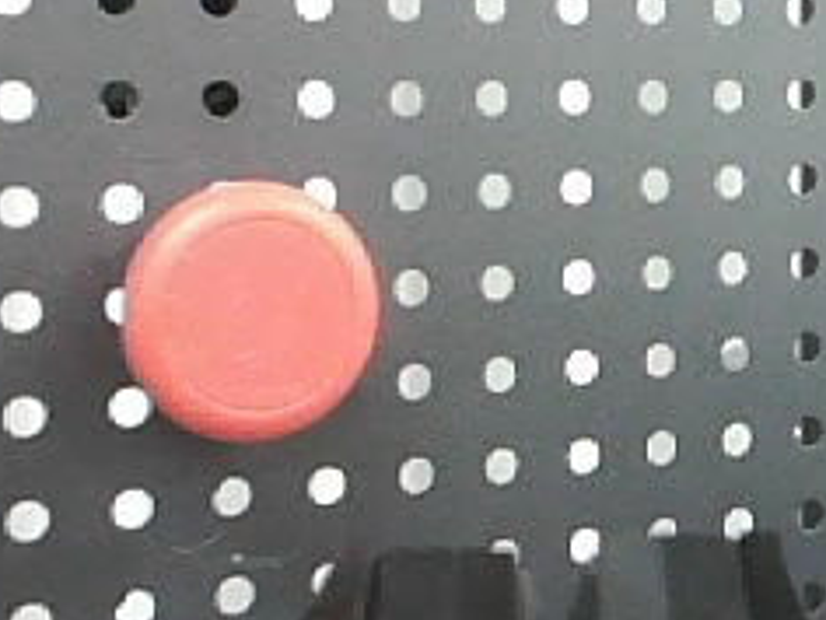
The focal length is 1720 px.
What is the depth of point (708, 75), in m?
0.32
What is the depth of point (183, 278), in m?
0.26
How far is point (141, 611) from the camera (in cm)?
27.9
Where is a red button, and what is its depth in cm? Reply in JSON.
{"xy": [253, 292], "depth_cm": 26.0}
